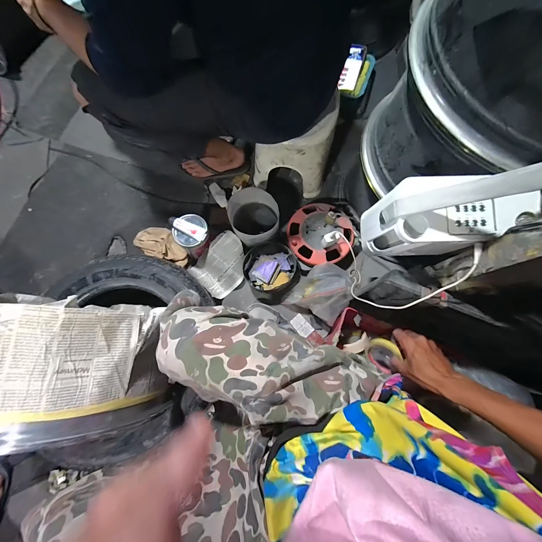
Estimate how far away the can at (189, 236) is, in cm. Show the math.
Edge pixels: (194, 214), (194, 259)
Real size ≈ 14.0 cm
Size in pixels = 259 − 214 = 45 px
Focal length ≈ 240 px
Depth = focal length × real size / size in pixels = 240 × 14.0 / 45 = 74.7 cm
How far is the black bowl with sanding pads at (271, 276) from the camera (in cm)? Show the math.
Edge pixels: (251, 248), (280, 301)
Real size ≈ 19.0 cm
Size in pixels = √((280 − 251)² + (301 − 248)²) = 60 px
Depth = focal length × real size / size in pixels = 240 × 19.0 / 60 = 76.0 cm
